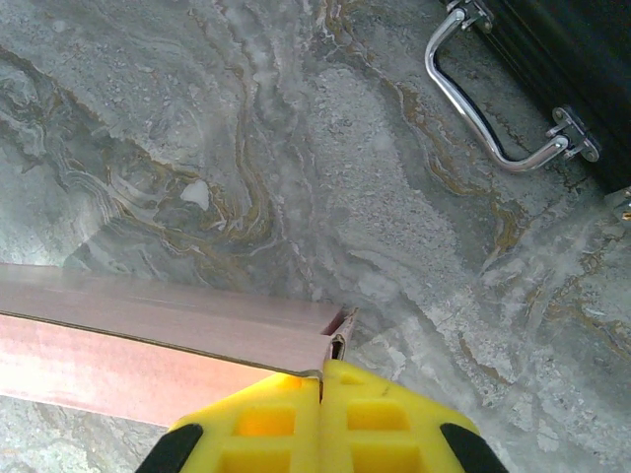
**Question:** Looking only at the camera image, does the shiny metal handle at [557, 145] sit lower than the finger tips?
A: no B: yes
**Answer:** A

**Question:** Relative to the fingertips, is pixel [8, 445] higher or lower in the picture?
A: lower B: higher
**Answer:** A

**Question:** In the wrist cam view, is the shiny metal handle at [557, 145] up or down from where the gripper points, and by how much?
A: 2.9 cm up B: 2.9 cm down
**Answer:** A

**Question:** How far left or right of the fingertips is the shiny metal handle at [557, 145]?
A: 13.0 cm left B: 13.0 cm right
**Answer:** B

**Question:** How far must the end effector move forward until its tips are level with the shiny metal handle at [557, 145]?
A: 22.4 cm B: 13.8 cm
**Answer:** B

